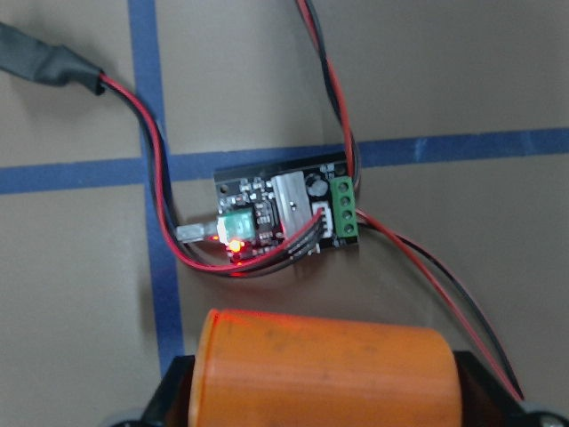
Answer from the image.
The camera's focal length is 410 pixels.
Order the point at <214, 196> and the orange cylinder near <324, 369> by distance to the camera: which is closest?
the orange cylinder near <324, 369>

Pick the farther one: the point at <205, 332> or the point at <460, 63>.
the point at <460, 63>

Give the depth of the small circuit board near <284, 219> relative to the camera. (in centimetres) A rough figure will do.
around 15 cm

Give the depth of the point at <193, 75> relative to the camera. (in centimetres) A rough figure will do.
around 15 cm

